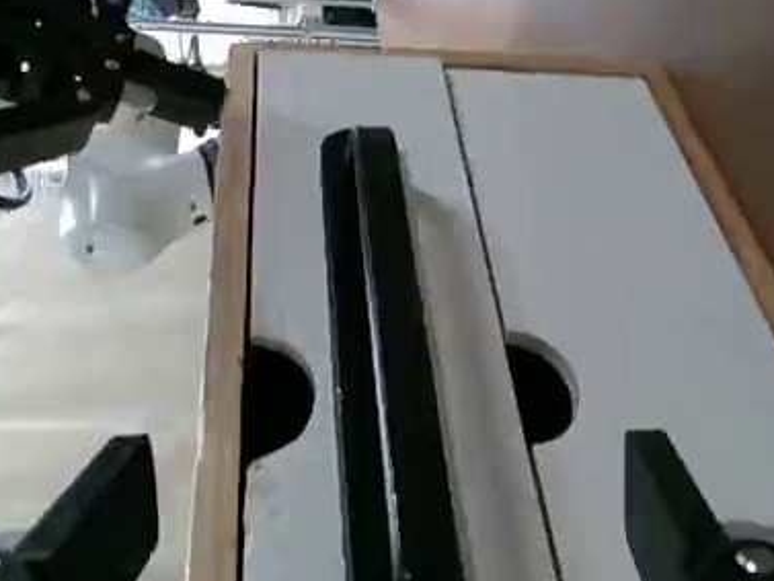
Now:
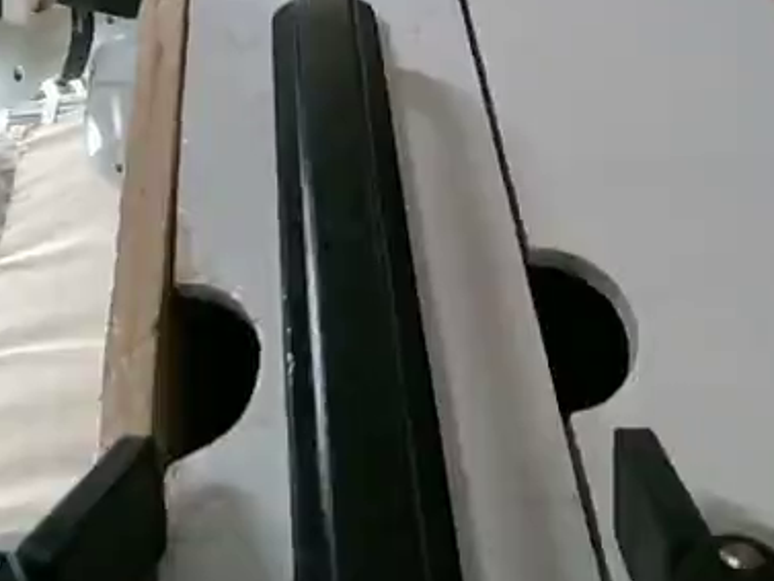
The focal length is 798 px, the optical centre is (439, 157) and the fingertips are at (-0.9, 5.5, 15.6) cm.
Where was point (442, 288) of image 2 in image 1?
[444, 351]
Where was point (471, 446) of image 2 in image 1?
[462, 462]
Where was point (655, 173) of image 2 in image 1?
[595, 283]
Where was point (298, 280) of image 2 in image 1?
[353, 336]
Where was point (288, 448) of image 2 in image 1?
[337, 454]
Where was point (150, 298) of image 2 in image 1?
[237, 342]
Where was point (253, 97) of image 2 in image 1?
[307, 200]
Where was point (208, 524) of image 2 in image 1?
[282, 502]
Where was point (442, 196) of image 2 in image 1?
[444, 285]
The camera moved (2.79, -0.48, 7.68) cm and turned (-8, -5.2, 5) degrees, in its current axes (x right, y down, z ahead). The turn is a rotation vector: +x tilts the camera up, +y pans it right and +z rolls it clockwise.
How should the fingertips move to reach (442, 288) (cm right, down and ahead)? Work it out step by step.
Match in image 1: (444, 351)
Lens distortion: small
Corrected for the turn = (444, 351) rotated by (8, 5.2, -5) degrees = (528, 233)
Shift in x = 528 - 442 = 86 px
Pixels from centre = 528 - 439 = 89 px
Depth = (focal length · move right - pixels from centre · move ahead) / shift = (798 · 2.79 - 89 · 7.68) / 86 = (2226.42 - 683.52) / 86 = 1542.9 / 86 = 17.9 cm
Right of the camera = (x - centre x) · depth / focal length = (442 - 439) · 17.9 / 798 = 0.1 cm
Down from the camera = (y - centre y) · depth / focal length = (288 - 157) · 17.9 / 798 = 2.9 cm
From the fingertips = (right, down, depth) - fingertips = (0.1, 2.9, 17.9) - (-0.9, 5.5, 15.6) = (1.0, -2.6, 2.3) cm
Between the fingers? no
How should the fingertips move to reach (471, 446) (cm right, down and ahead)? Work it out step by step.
Match in image 1: (462, 462)
Lens distortion: small
Corrected for the turn = (462, 462) rotated by (8, 5.2, -5) degrees = (553, 336)
Shift in y = 336 - 446 = -110 px
Pixels from centre = 336 - 157 = 179 px
Depth = (focal length · move down - pixels from centre · move ahead) / shift = (798 · (-0.48) - 179 · 7.68) / (-110) = (-383.04 - 1374.72) / (-110) = -1757.76 / (-110) = 16.0 cm
Right of the camera = (x - centre x) · depth / focal length = (471 - 439) · 16.0 / 798 = 0.6 cm
Down from the camera = (y - centre y) · depth / focal length = (446 - 157) · 16.0 / 798 = 5.8 cm
From the fingertips = (right, down, depth) - fingertips = (0.6, 5.8, 16.0) - (-0.9, 5.5, 15.6) = (1.5, 0.3, 0.4) cm
Between the fingers? yes
